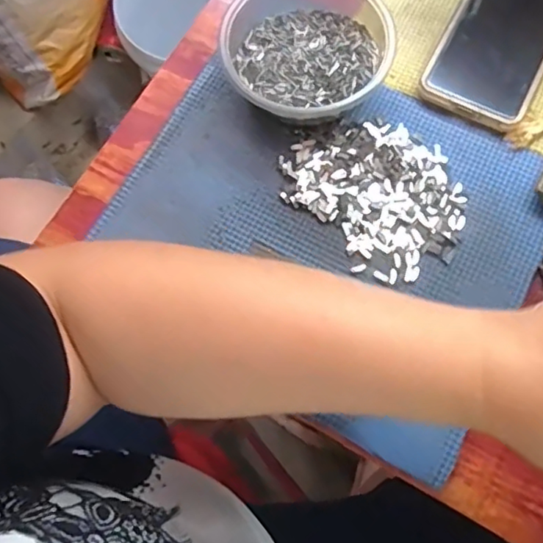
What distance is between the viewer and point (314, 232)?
386 mm

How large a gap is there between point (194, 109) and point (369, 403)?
0.262 meters

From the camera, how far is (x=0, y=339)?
27.1 cm

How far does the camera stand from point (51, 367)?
0.295 m

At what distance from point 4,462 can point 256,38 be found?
1.023 feet

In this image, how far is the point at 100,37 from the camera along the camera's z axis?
0.998 metres

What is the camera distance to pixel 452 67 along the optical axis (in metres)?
0.407

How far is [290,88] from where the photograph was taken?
1.281 feet

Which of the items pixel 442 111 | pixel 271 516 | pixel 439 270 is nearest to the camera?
pixel 439 270

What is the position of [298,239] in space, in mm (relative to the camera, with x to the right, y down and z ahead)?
(19, -22, 388)

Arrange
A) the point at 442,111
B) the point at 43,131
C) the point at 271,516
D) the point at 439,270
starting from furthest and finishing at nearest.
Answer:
the point at 43,131 > the point at 271,516 > the point at 442,111 > the point at 439,270

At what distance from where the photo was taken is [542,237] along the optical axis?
37.4 centimetres

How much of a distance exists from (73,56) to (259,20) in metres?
0.674

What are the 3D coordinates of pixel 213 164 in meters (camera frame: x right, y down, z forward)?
(-0.041, -0.076, 0.407)

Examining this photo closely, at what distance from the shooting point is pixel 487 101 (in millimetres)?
398

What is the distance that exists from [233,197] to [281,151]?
0.157 feet

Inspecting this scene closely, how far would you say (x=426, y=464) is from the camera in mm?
341

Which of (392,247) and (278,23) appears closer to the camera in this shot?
(392,247)

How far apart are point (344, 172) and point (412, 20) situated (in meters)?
0.145

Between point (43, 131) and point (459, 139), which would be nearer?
point (459, 139)

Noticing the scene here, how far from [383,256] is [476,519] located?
6.58 inches

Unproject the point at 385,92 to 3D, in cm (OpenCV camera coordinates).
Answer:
(8.3, -13.0, 41.1)
